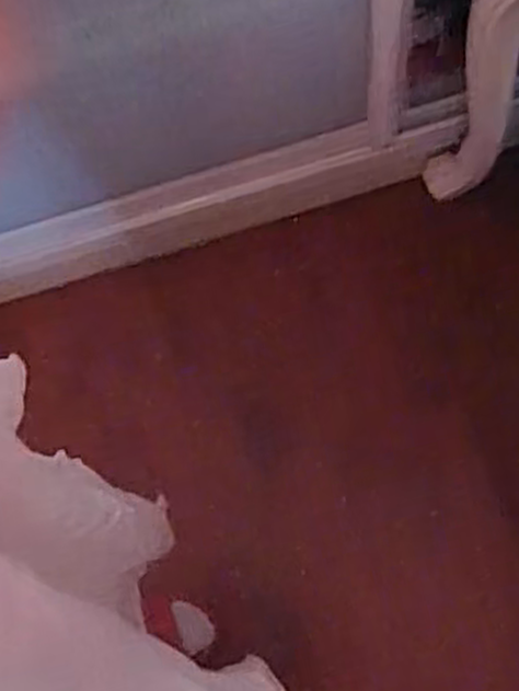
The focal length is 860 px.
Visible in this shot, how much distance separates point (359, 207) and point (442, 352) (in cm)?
27.0

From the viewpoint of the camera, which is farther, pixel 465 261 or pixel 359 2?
pixel 465 261

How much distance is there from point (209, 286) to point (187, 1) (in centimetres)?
51.8

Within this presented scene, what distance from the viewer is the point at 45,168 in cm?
116.0

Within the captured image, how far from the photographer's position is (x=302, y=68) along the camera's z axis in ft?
3.692

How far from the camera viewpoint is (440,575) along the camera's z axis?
1.298 m

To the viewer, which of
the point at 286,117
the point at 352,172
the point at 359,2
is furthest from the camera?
the point at 352,172

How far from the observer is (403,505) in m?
1.361

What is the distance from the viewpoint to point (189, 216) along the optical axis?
1.326 m

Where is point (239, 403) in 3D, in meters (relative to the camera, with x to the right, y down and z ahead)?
(-0.030, 0.098, 1.435)

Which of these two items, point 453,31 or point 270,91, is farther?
point 453,31

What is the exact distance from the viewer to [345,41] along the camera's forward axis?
111.4 centimetres

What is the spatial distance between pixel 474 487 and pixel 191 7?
0.807m

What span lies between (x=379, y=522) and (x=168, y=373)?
0.421 metres

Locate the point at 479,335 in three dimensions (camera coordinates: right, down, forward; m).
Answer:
(0.357, -0.016, 1.366)

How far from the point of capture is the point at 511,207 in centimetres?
132.7

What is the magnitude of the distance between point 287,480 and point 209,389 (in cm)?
19.7

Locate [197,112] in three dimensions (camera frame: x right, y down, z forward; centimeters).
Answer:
(-7.6, -29.8, 114.3)

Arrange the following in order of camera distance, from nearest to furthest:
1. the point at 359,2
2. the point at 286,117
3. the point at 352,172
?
the point at 359,2 → the point at 286,117 → the point at 352,172

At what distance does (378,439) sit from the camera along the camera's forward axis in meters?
1.404

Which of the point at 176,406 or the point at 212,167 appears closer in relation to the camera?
the point at 212,167

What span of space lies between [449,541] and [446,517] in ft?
0.127

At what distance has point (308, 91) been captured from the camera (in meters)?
1.163
